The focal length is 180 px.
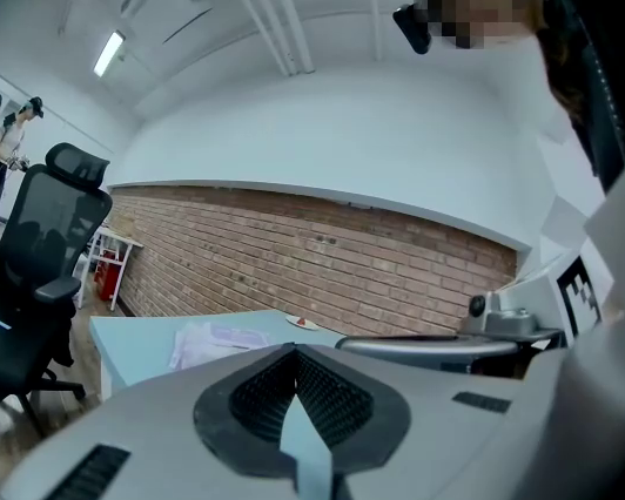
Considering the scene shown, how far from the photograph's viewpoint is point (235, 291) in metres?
1.005

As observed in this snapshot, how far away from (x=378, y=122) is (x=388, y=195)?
21.30 inches

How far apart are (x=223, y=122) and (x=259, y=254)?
1364 mm

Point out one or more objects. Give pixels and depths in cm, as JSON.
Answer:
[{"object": "pack", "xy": [220, 339], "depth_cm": 21.8}]

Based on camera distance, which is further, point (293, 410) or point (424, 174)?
point (424, 174)

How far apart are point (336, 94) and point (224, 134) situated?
971 mm

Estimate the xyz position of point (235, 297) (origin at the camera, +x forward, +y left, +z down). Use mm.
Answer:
(995, 465, 291)

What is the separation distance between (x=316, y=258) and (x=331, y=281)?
0.145 metres

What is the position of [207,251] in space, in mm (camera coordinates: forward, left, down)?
(1132, 744, 10)

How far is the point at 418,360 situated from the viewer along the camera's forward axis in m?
0.075

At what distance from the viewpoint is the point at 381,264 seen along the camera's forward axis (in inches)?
34.47

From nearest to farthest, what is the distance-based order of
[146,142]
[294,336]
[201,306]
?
[294,336] < [201,306] < [146,142]

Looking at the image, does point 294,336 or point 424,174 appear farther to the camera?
point 424,174

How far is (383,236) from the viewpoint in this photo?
2.977ft

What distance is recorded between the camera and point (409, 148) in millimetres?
861

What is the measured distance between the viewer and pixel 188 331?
0.704 feet

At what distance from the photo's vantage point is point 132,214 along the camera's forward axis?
63.85 inches

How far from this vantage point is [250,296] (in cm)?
97.6
